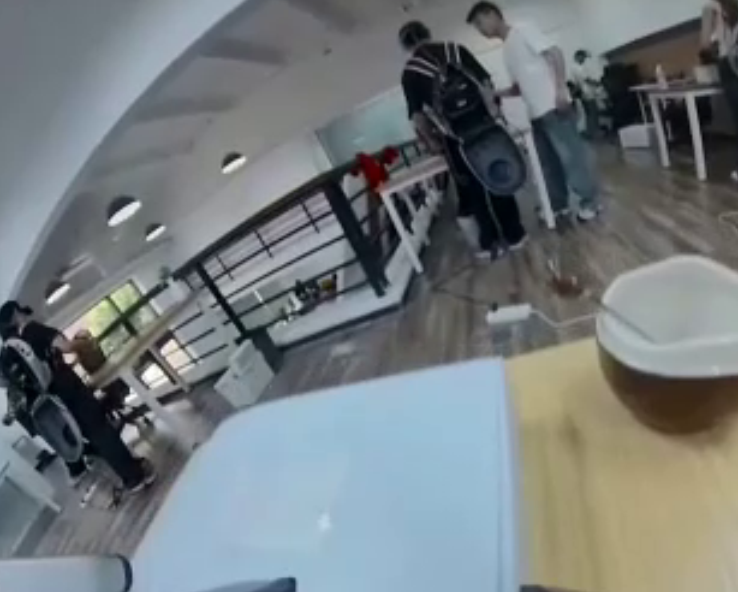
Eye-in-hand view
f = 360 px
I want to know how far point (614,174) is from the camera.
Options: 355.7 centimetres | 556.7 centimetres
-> 355.7 centimetres
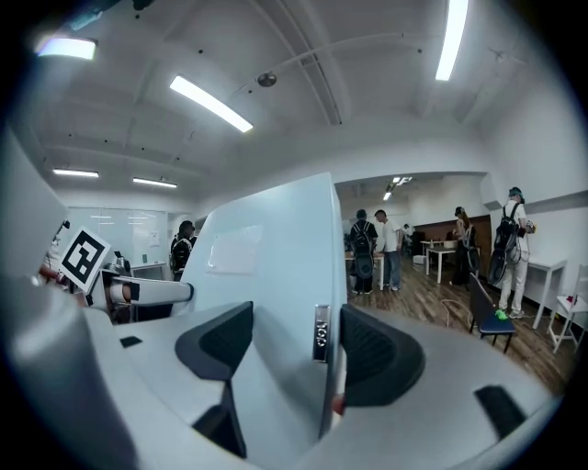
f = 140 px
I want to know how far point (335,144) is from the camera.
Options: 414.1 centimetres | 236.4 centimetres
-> 236.4 centimetres
